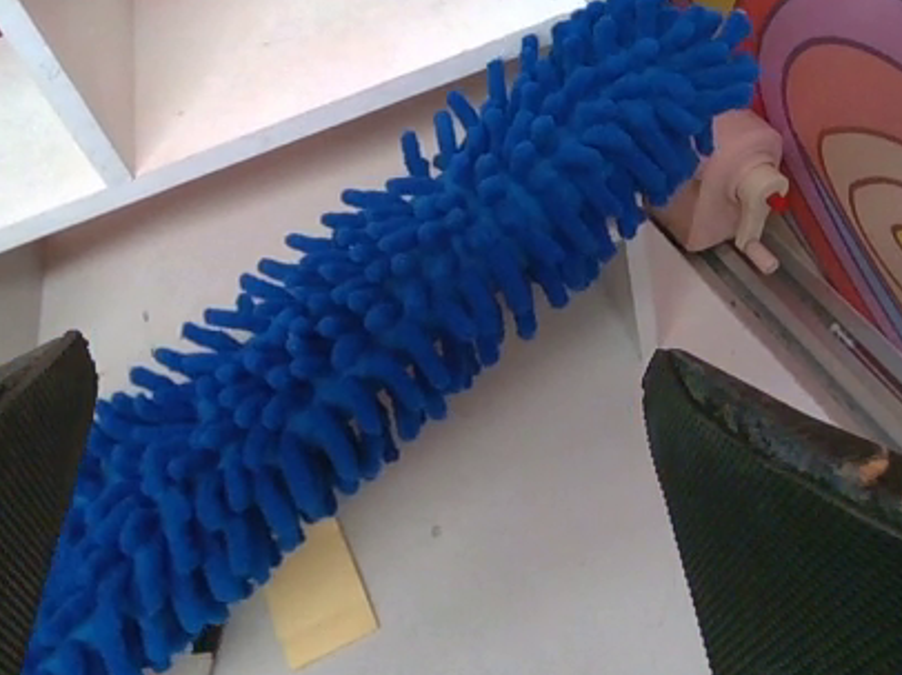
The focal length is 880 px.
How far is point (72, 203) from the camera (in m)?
0.342
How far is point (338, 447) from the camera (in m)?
0.288
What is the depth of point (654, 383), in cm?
14.7
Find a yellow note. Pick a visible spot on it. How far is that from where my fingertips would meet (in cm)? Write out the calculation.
Where the fingertips would meet: pixel (368, 363), depth ≈ 14.9 cm
Yellow note: pixel (318, 600), depth ≈ 46.8 cm
Ahead = object depth − fingertip depth = 46.8 − 14.9 = 31.9 cm
Right of the fingertips ≈ -3.0 cm
Down from the fingertips ≈ 16.4 cm
Total distance = √(ahead² + right² + down²) = √(31.9² + (-3.0)² + 16.4²) = 36.0 cm
